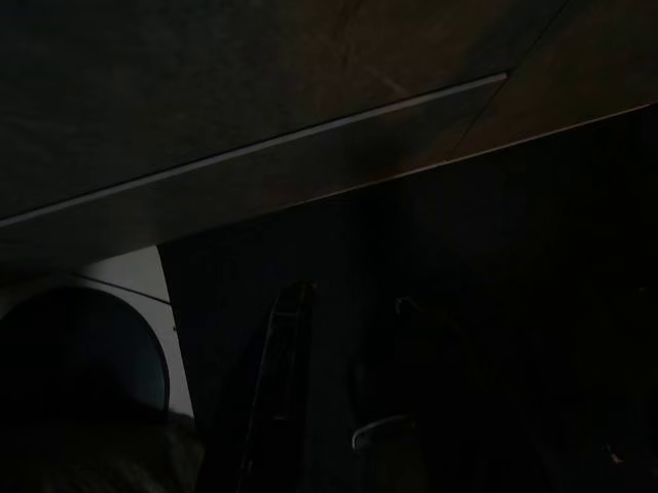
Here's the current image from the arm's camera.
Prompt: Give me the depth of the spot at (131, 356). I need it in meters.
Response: 0.655 m

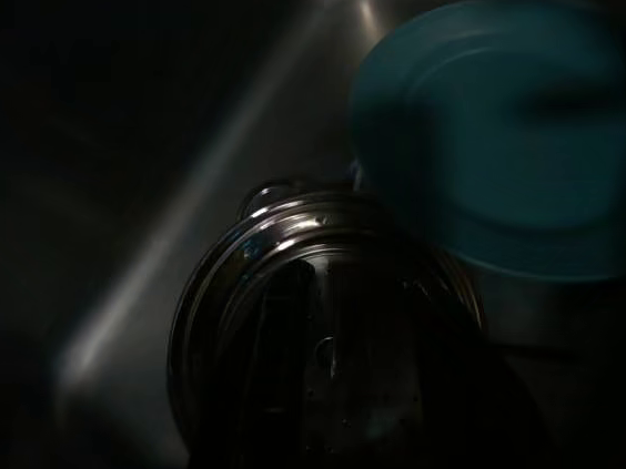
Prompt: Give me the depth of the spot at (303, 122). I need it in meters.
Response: 0.322 m

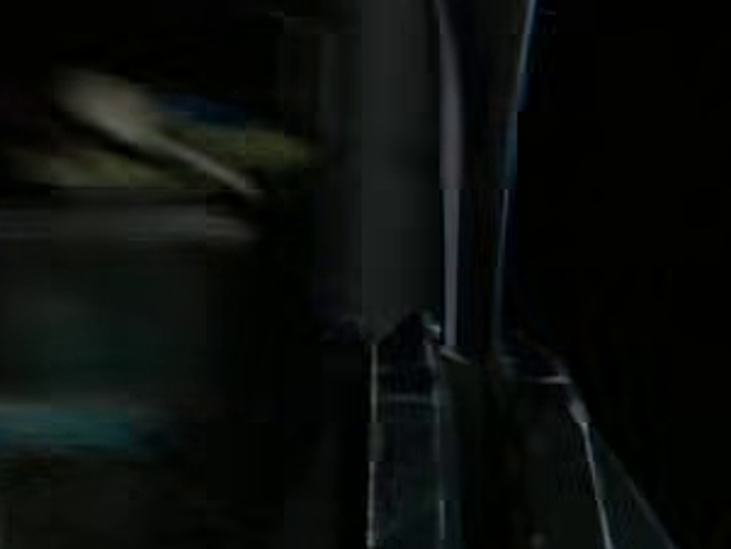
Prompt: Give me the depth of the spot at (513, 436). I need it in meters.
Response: 0.084 m

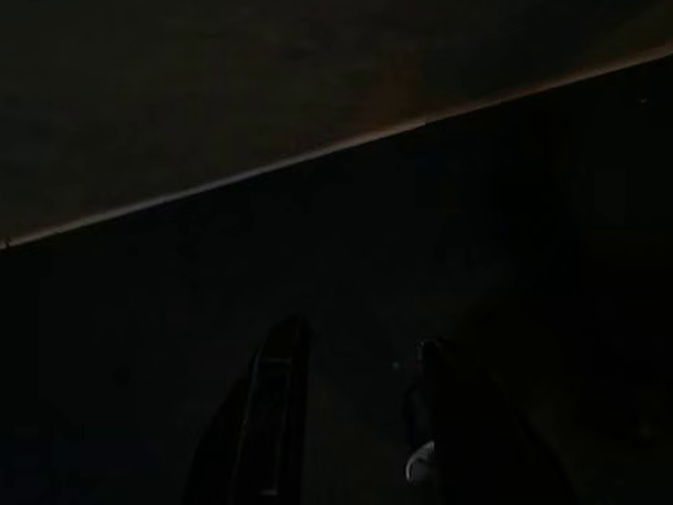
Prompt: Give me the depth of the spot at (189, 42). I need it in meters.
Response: 0.331 m

